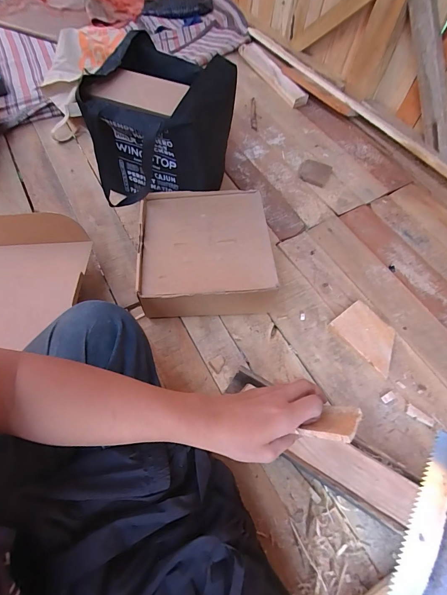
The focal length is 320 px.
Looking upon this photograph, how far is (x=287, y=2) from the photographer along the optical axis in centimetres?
105.1

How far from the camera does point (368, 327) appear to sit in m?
0.66

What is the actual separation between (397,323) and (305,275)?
0.21 m

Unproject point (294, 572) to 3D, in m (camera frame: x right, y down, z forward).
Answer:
(0.100, 0.396, 0.486)

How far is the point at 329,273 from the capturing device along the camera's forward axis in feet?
2.42

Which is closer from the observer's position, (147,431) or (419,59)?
(147,431)

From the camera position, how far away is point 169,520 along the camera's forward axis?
357 millimetres

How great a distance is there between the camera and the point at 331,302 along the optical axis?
0.70 metres

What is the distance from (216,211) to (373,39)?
0.71 m

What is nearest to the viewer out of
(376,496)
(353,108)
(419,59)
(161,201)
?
(376,496)

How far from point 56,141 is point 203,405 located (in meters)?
0.91

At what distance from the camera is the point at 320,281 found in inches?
28.66

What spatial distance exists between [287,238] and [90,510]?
64.3 centimetres

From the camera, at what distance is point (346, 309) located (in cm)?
68.3

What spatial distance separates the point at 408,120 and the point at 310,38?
0.43m

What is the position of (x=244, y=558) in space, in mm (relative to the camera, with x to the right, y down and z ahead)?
(20, 268, 342)

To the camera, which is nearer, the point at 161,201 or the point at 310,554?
the point at 310,554

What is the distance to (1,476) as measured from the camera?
0.34m

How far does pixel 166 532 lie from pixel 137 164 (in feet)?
2.18

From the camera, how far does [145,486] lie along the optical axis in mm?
350

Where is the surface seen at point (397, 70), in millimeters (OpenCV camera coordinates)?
(493, -649, 908)

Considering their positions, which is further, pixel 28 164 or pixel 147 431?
pixel 28 164

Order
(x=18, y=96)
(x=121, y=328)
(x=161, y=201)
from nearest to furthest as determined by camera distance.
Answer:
(x=121, y=328), (x=161, y=201), (x=18, y=96)
